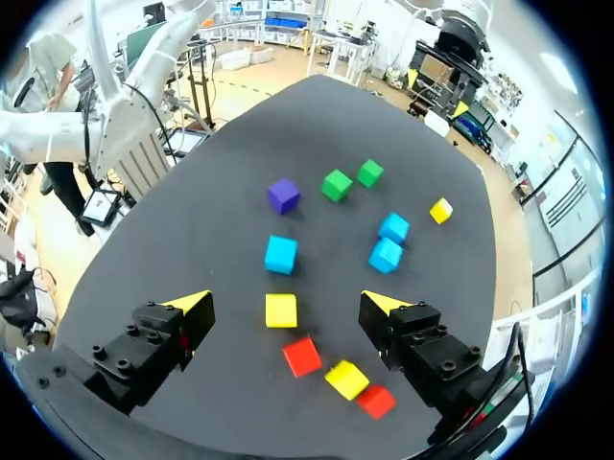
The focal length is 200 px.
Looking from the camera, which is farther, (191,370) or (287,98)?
(287,98)

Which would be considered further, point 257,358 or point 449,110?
point 449,110

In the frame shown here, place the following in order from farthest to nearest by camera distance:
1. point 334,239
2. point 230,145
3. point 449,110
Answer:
1. point 449,110
2. point 230,145
3. point 334,239

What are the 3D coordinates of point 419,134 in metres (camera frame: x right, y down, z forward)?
(0.359, -0.252, 0.455)

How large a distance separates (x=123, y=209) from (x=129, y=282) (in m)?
0.769

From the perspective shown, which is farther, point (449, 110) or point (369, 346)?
point (449, 110)

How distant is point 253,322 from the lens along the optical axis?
199 millimetres

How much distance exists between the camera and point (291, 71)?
2256mm

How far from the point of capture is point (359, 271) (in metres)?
0.245

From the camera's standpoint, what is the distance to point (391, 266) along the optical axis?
0.227m

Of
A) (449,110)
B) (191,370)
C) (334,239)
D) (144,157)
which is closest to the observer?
(191,370)

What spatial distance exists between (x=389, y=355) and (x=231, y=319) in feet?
0.584

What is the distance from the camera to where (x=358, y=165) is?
33.9 centimetres

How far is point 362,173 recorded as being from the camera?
12.08 inches

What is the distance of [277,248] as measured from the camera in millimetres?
214

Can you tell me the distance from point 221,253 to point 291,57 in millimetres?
3844

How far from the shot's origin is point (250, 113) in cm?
37.6

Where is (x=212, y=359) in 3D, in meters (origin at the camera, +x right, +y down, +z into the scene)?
(-0.088, 0.149, 0.171)

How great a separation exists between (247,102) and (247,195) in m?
1.887

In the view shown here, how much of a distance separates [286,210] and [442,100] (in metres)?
2.636

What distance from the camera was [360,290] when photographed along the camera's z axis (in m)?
0.232

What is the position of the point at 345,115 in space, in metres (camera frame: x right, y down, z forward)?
(0.124, -0.256, 0.422)

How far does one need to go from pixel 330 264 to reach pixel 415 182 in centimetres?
26.0
